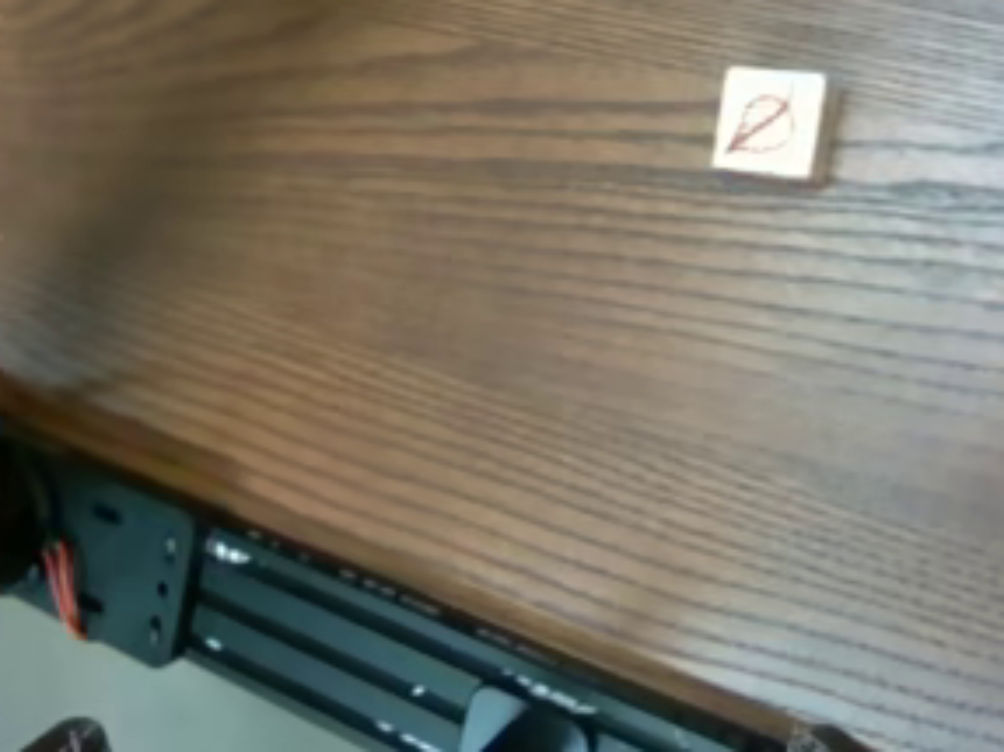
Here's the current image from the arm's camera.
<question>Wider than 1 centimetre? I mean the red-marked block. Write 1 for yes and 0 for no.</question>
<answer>1</answer>
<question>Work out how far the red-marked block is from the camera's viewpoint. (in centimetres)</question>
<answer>33.7</answer>
